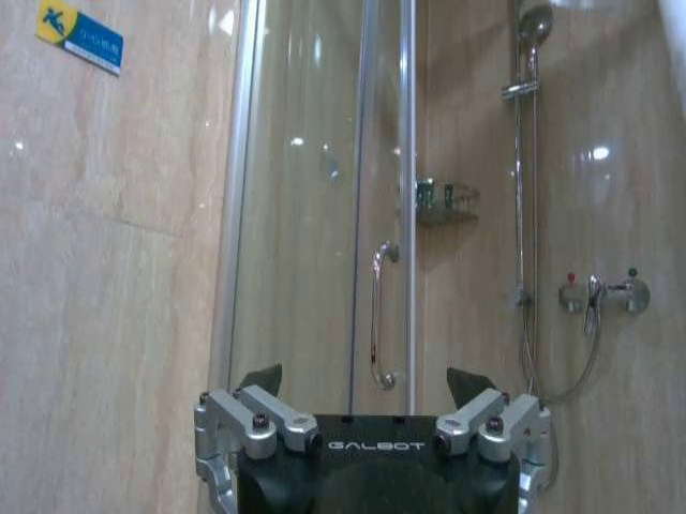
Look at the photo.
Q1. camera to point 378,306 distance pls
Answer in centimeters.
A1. Point 378,306 sits 50.4 cm from the camera.

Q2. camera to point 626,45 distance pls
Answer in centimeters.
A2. Point 626,45 sits 104.6 cm from the camera.

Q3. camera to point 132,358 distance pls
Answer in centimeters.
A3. Point 132,358 sits 65.1 cm from the camera.

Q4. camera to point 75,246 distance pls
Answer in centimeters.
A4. Point 75,246 sits 60.0 cm from the camera.

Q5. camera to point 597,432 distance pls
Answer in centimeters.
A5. Point 597,432 sits 97.0 cm from the camera.

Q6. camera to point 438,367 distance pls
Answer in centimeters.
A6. Point 438,367 sits 129.8 cm from the camera.

